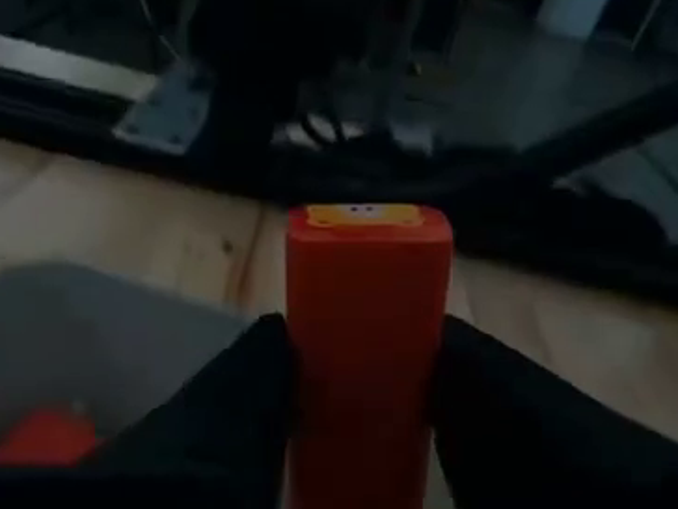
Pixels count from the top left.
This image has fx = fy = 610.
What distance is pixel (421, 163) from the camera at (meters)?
0.495
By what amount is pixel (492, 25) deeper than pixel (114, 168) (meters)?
4.031
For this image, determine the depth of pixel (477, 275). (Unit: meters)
0.414
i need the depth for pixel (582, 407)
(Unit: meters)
0.073
